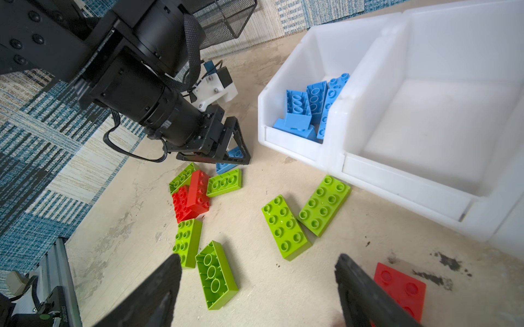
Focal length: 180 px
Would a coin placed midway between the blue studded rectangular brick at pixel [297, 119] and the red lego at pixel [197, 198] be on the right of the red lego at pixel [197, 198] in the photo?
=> yes
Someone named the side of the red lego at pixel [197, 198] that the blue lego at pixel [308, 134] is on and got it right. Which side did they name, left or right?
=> right
